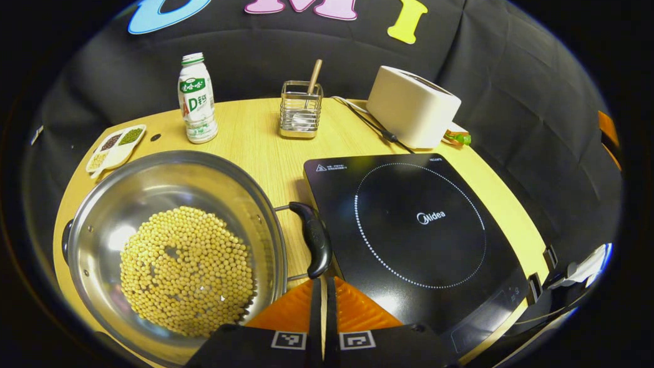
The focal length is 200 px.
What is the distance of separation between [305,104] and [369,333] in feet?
1.200

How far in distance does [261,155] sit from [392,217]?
0.783 feet

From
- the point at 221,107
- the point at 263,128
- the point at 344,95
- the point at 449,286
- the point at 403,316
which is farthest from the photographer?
the point at 344,95

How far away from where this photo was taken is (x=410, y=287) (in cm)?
14.4

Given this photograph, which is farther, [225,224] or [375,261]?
[225,224]

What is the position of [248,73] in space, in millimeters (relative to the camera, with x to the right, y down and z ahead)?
(-239, -390, 495)

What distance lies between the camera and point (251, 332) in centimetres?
5.8

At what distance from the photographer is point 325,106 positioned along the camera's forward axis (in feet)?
1.657

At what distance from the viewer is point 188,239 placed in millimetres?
179

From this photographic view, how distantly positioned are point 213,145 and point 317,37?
499 millimetres

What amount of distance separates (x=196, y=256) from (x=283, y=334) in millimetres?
166

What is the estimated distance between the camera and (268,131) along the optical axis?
38.1 cm

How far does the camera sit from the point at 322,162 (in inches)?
9.72

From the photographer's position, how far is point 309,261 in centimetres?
20.4

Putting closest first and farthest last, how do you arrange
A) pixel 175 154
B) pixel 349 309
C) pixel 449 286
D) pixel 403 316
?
pixel 349 309 → pixel 403 316 → pixel 449 286 → pixel 175 154

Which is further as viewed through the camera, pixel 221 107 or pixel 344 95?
pixel 344 95

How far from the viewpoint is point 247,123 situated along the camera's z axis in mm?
396

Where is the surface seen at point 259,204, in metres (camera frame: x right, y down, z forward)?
(-0.064, 0.022, 0.179)

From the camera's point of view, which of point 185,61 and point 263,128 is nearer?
point 185,61

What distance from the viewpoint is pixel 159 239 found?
0.164 meters

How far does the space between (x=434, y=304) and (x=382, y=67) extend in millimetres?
525

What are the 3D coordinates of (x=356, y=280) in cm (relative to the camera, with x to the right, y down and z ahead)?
(2.5, 9.1, 14.6)

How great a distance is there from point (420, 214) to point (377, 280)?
9.9cm
